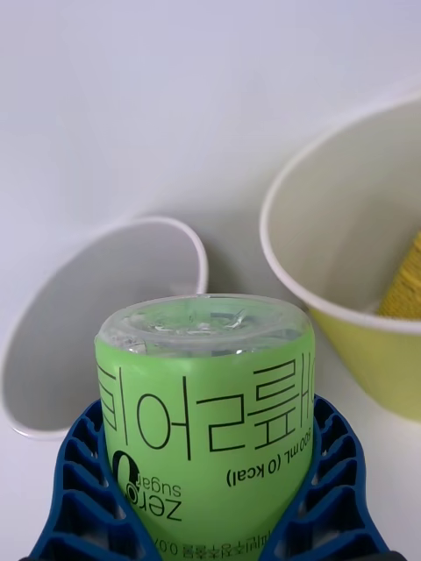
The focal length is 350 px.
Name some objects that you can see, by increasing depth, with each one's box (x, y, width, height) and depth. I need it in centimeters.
- yellow bucket: [260, 97, 161, 323], 32.4 cm
- white cup: [1, 217, 207, 222], 34.6 cm

